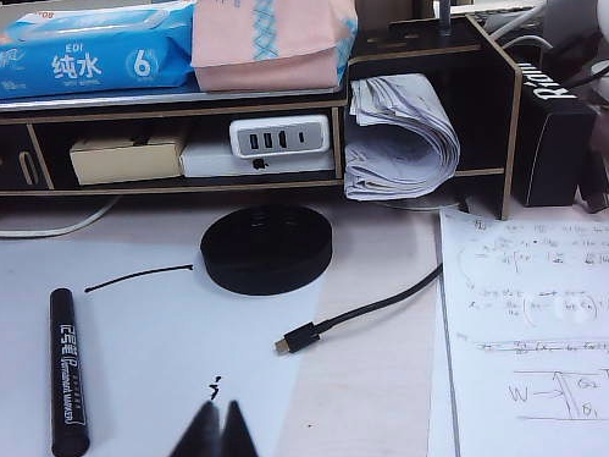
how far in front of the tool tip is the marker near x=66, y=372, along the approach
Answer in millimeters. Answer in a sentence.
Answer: The remaining forward travel before the fingers are even with the marker near x=66, y=372 is 152 mm.
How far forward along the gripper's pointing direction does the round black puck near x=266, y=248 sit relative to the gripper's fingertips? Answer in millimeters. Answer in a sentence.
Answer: Depth-wise, along the approach, the round black puck near x=266, y=248 lies in front of the fingers by 272 mm.
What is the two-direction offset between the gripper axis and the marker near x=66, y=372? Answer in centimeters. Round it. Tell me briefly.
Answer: Move 11 cm to the left and 17 cm down.
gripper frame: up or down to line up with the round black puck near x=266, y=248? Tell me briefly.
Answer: It's down.
